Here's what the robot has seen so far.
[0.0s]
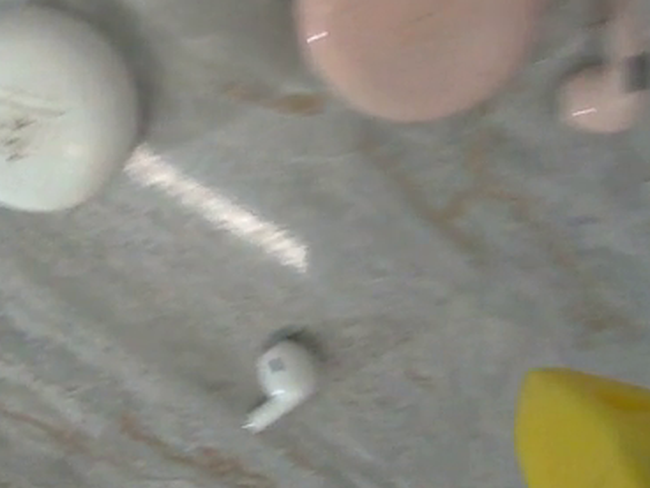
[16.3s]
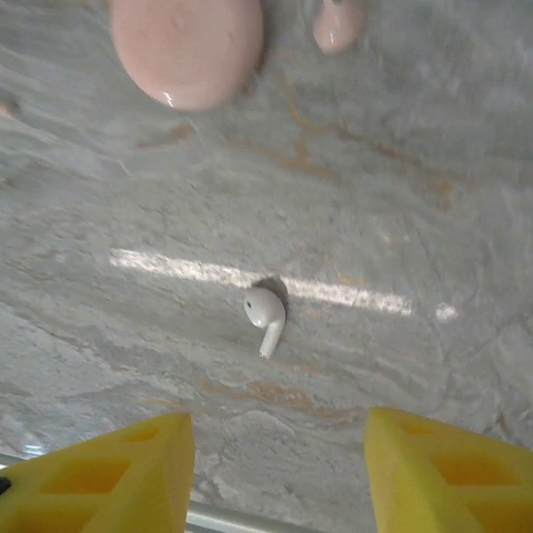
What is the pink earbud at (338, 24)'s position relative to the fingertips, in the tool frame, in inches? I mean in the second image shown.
0.7 in right, then 3.3 in up, then 3.1 in forward

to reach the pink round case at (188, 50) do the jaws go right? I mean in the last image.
no

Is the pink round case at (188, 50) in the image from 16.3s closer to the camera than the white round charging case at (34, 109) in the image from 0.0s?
yes

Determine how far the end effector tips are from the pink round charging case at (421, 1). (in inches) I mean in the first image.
3.4 in

